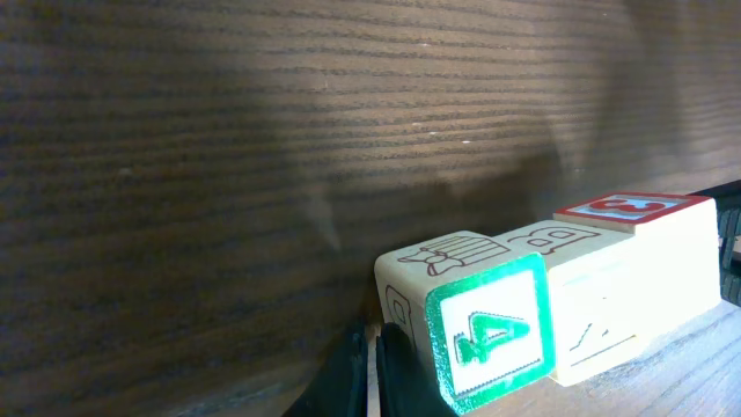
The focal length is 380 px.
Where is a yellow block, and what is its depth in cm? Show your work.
Pixel: (608, 307)
Opposite edges: (559, 221), (617, 364)
Size in pixels = √((617 − 559)² + (364 − 221)²) = 154 px
Actual size ≈ 4.0 cm
Distance = focal length × actual size ÷ size in pixels = 380 × 4.0 ÷ 154 = 9.9 cm
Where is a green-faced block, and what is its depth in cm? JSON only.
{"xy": [486, 336], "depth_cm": 7.7}
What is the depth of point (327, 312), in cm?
9.4
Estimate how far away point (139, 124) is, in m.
0.07
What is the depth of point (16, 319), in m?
0.07
